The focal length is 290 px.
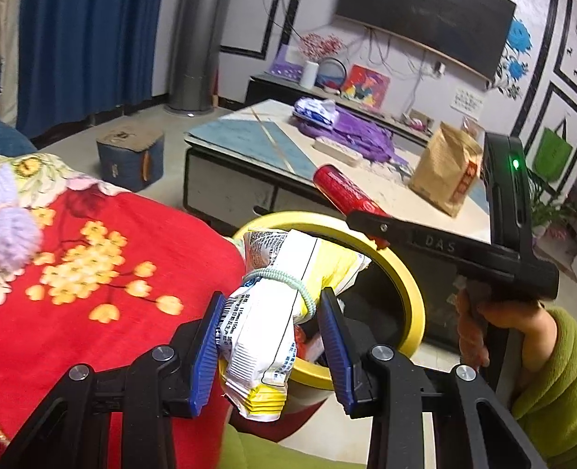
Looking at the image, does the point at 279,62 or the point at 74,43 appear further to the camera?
the point at 279,62

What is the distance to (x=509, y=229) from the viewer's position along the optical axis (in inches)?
5.81

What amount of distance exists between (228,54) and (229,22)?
0.975 ft

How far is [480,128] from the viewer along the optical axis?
1.696 m

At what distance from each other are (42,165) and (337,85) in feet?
6.792

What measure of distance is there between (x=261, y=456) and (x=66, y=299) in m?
0.228

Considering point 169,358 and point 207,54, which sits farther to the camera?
point 207,54

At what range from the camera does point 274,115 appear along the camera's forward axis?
1.103m

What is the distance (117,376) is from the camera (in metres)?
0.062

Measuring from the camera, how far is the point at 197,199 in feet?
2.976

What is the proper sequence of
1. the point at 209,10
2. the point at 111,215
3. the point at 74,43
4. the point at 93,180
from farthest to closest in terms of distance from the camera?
the point at 209,10 → the point at 74,43 → the point at 93,180 → the point at 111,215

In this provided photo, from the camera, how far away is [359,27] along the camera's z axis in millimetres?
1650

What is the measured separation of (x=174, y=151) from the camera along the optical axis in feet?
5.175

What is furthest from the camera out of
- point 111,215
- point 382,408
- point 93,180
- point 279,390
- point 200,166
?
point 200,166

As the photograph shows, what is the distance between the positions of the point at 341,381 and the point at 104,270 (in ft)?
0.668

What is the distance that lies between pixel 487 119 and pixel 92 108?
285.4cm

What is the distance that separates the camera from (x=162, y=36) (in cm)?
172.4

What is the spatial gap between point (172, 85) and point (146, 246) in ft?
7.592

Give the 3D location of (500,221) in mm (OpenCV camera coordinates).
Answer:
(143, -8, 154)

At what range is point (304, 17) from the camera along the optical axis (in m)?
1.740

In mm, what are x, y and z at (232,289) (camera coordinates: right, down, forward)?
(-46, 46, 231)

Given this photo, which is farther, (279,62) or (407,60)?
(279,62)

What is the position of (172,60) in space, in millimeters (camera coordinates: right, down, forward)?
(-953, -1471, 1947)
